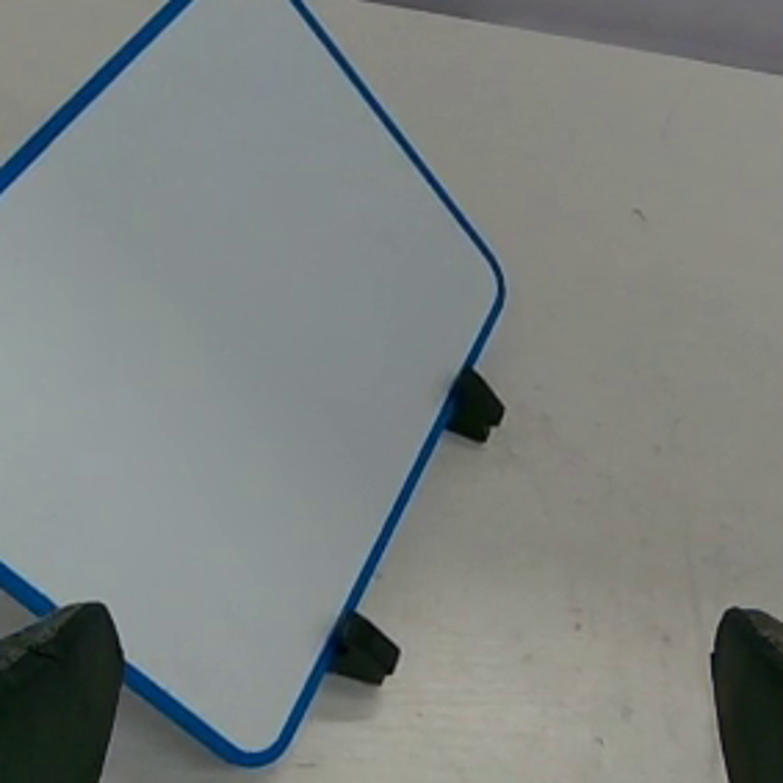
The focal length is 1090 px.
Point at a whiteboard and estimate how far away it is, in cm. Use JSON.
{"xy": [153, 385], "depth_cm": 41.2}
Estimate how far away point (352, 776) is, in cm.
44.2
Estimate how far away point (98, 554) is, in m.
0.378
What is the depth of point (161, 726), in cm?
43.5
